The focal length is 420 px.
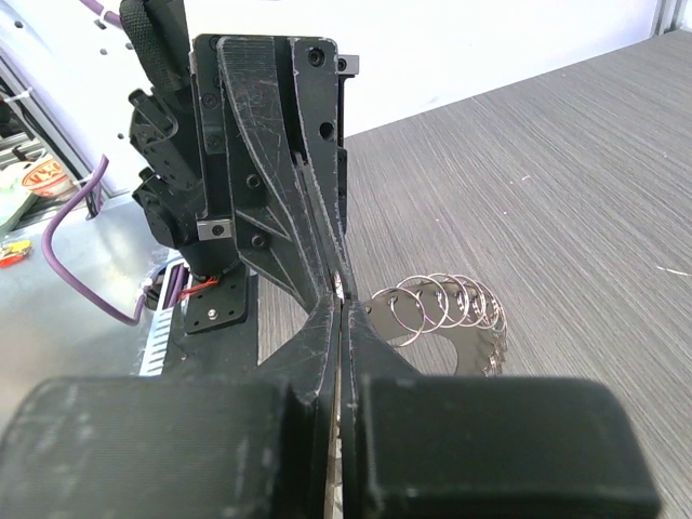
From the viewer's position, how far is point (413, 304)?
0.164 m

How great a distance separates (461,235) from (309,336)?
0.377m

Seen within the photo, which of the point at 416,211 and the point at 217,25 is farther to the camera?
the point at 217,25

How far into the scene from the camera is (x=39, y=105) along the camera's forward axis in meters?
0.616

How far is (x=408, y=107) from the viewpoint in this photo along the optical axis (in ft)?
2.390

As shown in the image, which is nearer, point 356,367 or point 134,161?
point 356,367

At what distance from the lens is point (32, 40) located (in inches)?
22.81

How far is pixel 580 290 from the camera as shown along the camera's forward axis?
366 mm

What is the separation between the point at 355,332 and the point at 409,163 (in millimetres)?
504

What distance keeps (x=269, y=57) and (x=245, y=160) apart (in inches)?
1.78

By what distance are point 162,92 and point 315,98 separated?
0.157m

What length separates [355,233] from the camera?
0.505m

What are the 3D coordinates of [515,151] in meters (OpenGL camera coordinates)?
(0.214, 0.137, -0.538)

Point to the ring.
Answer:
(460,314)

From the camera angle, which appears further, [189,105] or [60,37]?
[60,37]

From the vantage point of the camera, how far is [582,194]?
1.485 ft

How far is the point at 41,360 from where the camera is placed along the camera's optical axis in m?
0.480

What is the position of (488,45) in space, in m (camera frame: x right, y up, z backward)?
(0.229, 0.347, -0.685)
